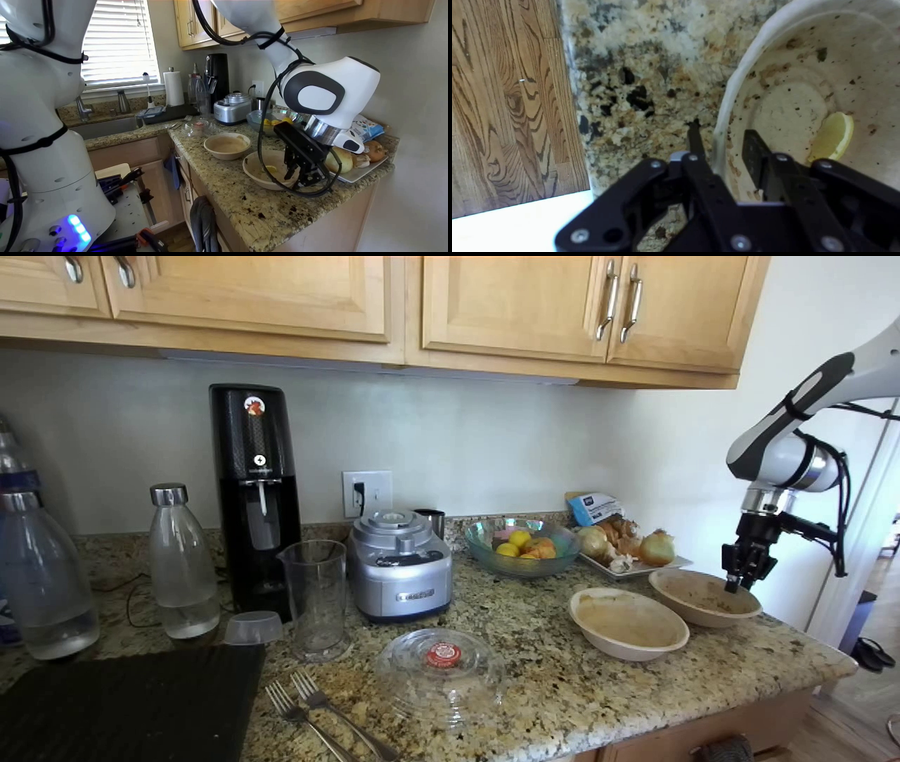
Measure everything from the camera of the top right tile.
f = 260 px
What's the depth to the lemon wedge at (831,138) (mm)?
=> 235 millimeters
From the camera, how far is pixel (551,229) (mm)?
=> 960 millimeters
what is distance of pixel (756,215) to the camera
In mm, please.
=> 90 millimeters
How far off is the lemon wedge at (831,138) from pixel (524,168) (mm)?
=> 1106 millimeters
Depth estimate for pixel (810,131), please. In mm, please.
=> 242 millimeters
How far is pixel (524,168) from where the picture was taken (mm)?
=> 1029 millimeters
